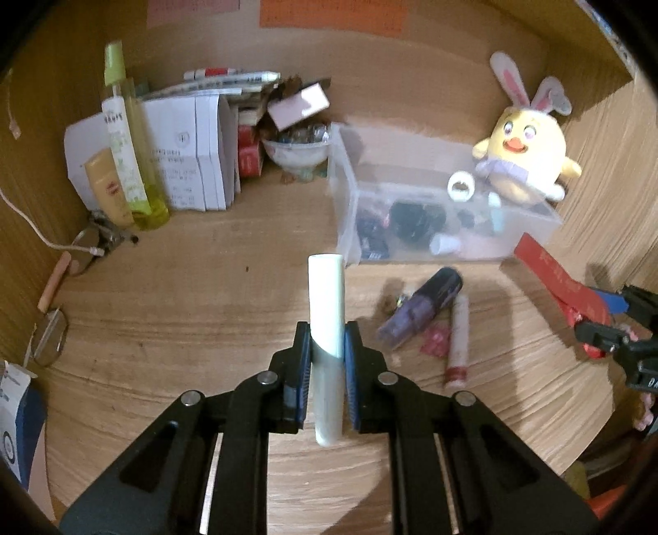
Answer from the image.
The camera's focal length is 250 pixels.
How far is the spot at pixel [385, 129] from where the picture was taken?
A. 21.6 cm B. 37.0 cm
B. 37.0 cm
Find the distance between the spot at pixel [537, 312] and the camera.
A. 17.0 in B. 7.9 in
B. 7.9 in
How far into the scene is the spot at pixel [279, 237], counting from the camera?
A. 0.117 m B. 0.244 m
B. 0.244 m
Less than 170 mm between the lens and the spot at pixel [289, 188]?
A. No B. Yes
A. No
